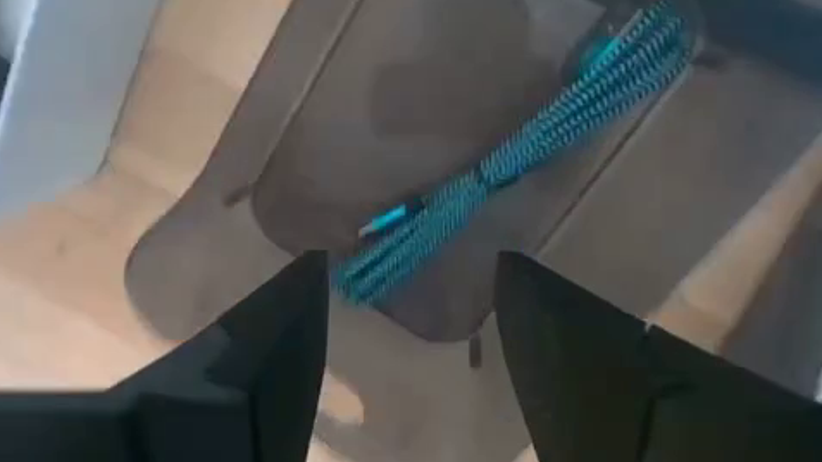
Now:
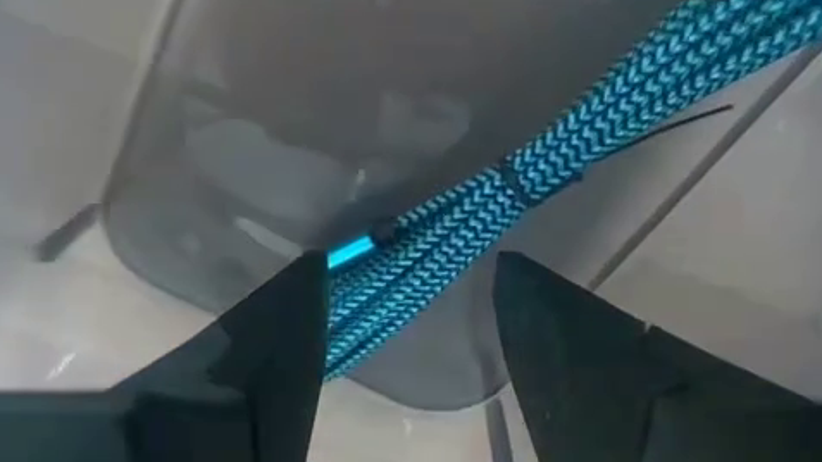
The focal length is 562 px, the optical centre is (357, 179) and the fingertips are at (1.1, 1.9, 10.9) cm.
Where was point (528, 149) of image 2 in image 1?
[492, 156]
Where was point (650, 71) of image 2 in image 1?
[554, 110]
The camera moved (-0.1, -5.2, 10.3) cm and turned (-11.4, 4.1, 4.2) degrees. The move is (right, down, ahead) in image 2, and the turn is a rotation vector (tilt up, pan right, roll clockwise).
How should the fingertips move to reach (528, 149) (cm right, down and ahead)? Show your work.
Match in image 1: (492, 156)
Lens distortion: small
Corrected for the turn = (492, 156) rotated by (11.4, -4.1, -4.2) degrees = (447, 34)
Disparity in y = 34 − 149 = -115 px
Pixels from centre = 34 − 179 = -145 px
Depth = (focal length × move down − pixels from centre × move ahead) / disparity = (562 × (-5.2) − (-145) × 10.3) / (-115) = (-2922.4 − (-1493.5)) / (-115) = -1428.9 / (-115) = 12.4 cm
Right of the camera = (x − centre x) × depth / focal length = (528 − 357) × 12.4 / 562 = 3.8 cm
Down from the camera = (y − centre y) × depth / focal length = (149 − 179) × 12.4 / 562 = -0.7 cm
Offset = (right, down, depth) − fingertips = (3.8, -0.7, 12.4) − (1.1, 1.9, 10.9) = (2.7, -2.6, 1.5) cm
Between the fingers? no
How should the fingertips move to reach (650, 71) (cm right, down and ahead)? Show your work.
Match in image 1: (554, 110)
Lens distortion: small
Corrected for the turn = (554, 110) rotated by (11.4, -4.1, -4.2) degrees = (508, -18)
Disparity in x = 508 − 650 = -142 px
Pixels from centre = 508 − 357 = 151 px
Depth = (focal length × move right − pixels from centre × move ahead) / disparity = (562 × (-0.1) − 151 × 10.3) / (-142) = (-56.2 − 1555.3) / (-142) = -1611.5 / (-142) = 11.3 cm
Right of the camera = (x − centre x) × depth / focal length = (650 − 357) × 11.3 / 562 = 5.9 cm
Down from the camera = (y − centre y) × depth / focal length = (71 − 179) × 11.3 / 562 = -2.2 cm
Offset = (right, down, depth) − fingertips = (5.9, -2.2, 11.3) − (1.1, 1.9, 10.9) = (4.8, -4.1, 0.4) cm
Between the fingers? no
